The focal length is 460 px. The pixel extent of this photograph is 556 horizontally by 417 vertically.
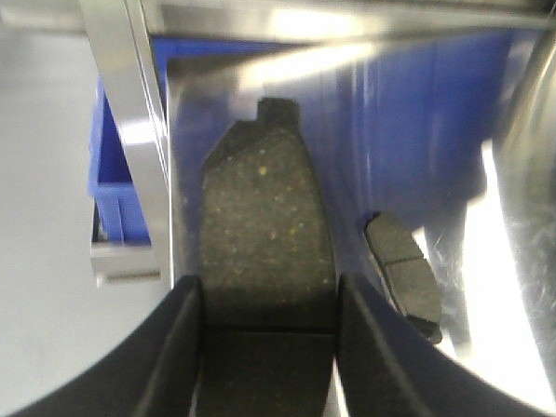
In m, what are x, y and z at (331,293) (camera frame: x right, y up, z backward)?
(0.013, -0.021, -0.114)

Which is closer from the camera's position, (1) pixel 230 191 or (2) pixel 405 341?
(2) pixel 405 341

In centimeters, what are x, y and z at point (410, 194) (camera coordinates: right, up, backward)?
(11.8, 1.3, -41.4)

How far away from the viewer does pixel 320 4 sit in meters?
0.56

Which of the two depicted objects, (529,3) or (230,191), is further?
(529,3)

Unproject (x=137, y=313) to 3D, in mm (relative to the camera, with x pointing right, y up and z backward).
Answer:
(-350, -260, -1158)

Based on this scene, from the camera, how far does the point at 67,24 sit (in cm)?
53.8

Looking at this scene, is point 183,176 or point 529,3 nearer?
point 183,176

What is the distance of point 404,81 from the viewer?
530 mm

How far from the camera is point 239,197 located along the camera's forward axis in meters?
0.12

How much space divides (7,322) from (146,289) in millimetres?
334

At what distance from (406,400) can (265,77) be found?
1.618 ft

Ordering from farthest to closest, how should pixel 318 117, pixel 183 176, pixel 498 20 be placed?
pixel 498 20
pixel 318 117
pixel 183 176

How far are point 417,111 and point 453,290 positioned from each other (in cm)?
21.9

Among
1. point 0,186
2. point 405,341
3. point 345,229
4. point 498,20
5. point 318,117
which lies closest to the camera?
point 405,341

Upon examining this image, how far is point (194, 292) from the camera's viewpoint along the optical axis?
0.11 meters

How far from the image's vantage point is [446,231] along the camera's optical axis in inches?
15.29

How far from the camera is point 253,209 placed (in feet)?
0.38

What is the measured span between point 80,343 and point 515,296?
1.03 meters

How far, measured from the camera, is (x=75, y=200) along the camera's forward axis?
1.41 meters

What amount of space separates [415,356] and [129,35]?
513mm

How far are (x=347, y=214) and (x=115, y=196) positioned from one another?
534mm

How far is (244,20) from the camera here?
1.755 feet
